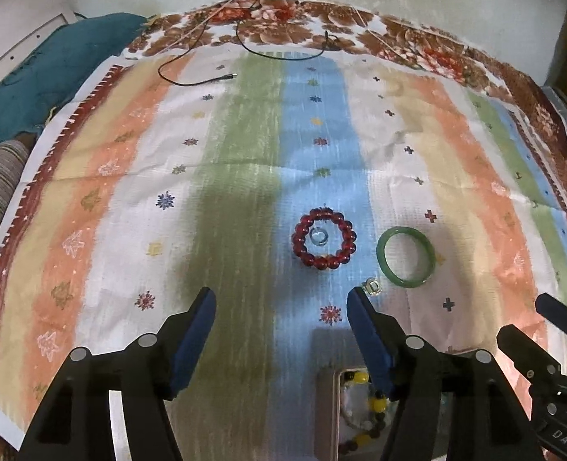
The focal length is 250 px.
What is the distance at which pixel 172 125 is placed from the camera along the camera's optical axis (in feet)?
1.16

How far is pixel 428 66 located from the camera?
0.54m

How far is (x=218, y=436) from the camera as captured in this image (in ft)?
0.54

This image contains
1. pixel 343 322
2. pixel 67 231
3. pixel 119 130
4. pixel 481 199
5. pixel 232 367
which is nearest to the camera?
pixel 232 367

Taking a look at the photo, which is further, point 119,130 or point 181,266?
point 119,130

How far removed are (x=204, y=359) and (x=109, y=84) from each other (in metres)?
0.64

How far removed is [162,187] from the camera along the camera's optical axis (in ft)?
0.95

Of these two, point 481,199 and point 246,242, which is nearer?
point 246,242

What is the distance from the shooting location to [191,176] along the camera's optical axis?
30.0 centimetres

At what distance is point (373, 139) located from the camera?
14.06 inches

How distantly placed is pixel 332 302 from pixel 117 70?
743mm

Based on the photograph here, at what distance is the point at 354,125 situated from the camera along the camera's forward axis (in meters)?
0.37

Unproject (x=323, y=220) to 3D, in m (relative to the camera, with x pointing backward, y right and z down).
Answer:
(-0.284, 0.045, -0.012)

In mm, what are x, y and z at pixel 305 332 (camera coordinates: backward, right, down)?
(-224, 21, 96)

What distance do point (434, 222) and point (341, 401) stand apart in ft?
0.79

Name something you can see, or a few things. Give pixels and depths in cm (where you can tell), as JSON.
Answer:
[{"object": "black cable", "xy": [228, 77]}, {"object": "small clear ring", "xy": [372, 287]}, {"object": "floral sheet", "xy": [318, 31], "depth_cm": 55.5}, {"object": "striped cloth", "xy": [235, 163], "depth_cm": 31.7}, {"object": "metal tin", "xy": [326, 420]}, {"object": "teal pillow", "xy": [49, 77]}]

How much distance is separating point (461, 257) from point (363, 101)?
318 millimetres

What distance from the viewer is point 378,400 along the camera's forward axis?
18.6 cm
